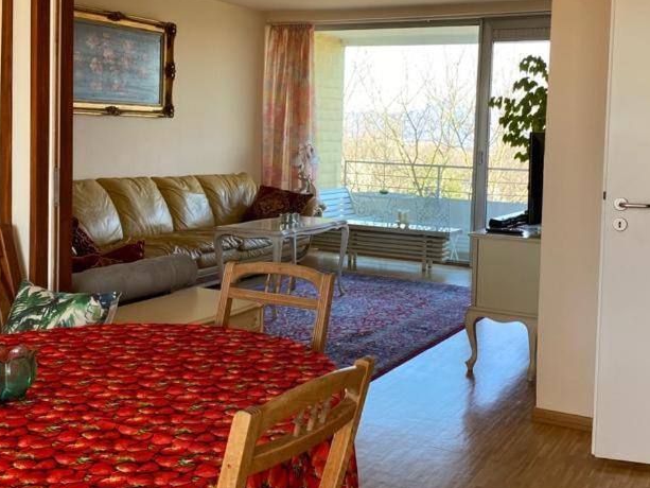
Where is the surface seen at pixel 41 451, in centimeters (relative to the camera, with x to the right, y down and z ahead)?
(-46, 34, 142)

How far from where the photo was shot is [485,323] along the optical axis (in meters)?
5.74

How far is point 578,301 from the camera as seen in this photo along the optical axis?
357 centimetres

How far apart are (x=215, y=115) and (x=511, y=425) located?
490 cm

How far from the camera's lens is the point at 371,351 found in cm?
488

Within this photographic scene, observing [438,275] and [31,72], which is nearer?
[31,72]

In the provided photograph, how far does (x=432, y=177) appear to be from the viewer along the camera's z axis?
342 inches

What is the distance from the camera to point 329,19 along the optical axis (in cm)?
790

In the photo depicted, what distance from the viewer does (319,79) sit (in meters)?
8.74

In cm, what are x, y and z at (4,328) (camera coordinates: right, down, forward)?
(-103, 27, 275)

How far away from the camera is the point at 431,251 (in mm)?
7547

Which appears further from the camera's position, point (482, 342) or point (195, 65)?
point (195, 65)

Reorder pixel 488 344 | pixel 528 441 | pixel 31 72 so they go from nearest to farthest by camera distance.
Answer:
pixel 31 72 → pixel 528 441 → pixel 488 344

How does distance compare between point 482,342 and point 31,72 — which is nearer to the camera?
point 31,72

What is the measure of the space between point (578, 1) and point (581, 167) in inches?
27.4

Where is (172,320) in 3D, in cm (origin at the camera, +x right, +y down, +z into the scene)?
(-57, 29, 318)

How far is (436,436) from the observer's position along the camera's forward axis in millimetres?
3565

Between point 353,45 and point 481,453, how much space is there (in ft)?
20.9

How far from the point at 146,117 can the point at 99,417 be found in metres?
5.66

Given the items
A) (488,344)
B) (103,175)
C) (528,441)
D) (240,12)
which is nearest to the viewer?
(528,441)

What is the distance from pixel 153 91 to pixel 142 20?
0.59 metres

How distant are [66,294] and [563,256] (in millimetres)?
2049

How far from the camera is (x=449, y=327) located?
18.0 feet
